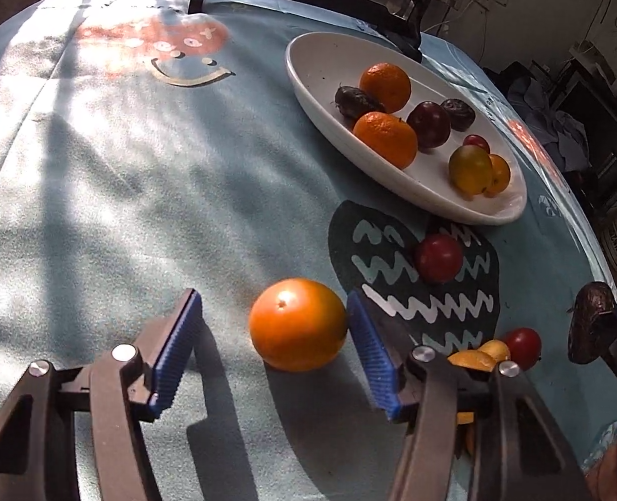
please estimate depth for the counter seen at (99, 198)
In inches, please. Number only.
5.1

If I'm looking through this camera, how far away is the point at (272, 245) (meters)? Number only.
0.156

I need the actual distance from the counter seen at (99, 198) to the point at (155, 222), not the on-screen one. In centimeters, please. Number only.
3.5

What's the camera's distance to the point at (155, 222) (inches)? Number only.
5.4

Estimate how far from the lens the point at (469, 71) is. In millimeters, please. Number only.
504

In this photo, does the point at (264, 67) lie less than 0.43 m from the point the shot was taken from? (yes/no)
Yes.

